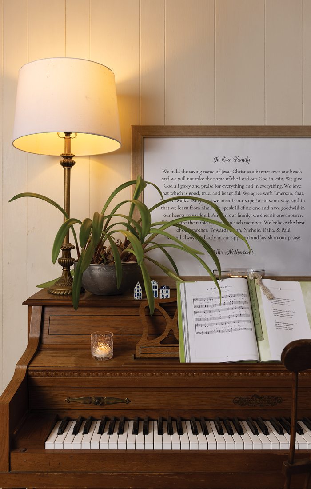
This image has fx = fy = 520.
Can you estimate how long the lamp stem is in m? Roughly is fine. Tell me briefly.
Around 0.5 m, longest side.
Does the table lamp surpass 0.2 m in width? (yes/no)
yes
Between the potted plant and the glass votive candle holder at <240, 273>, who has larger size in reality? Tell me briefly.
The bigger one is the potted plant.
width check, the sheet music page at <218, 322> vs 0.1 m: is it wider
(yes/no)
yes
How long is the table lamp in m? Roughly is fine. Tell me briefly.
0.7 m or so.
